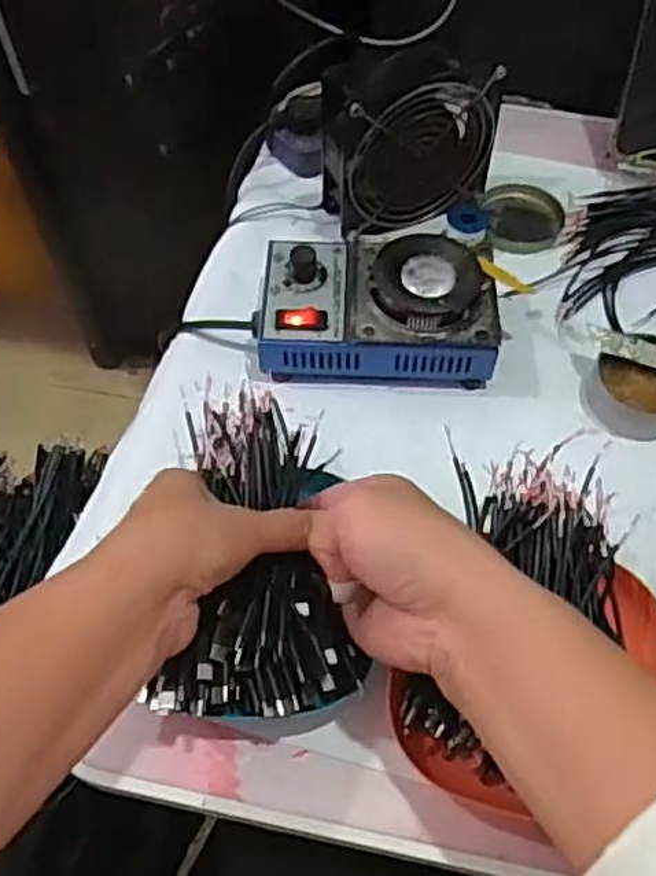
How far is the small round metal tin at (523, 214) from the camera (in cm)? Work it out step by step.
Opposite edges: (483, 207), (563, 207)
Physical span ≈ 6.1 cm
Apparent span = 563 − 483 = 80 px
Focal length ≈ 840 px
Distance = focal length × physical span / apparent span = 840 × 6.1 / 80 = 64.0 cm
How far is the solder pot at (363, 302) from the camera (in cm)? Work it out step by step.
Opposite edges: (254, 316), (501, 325)
Physical span ≈ 16.1 cm
Apparent span = √((501 − 254)² + (325 − 316)²) = 247 px
Distance = focal length × physical span / apparent span = 840 × 16.1 / 247 = 54.8 cm
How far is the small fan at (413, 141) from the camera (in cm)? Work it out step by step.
Opposite edges: (413, 50), (413, 225)
Physical span ≈ 12.4 cm
Apparent span = 225 − 50 = 175 px
Distance = focal length × physical span / apparent span = 840 × 12.4 / 175 = 59.5 cm
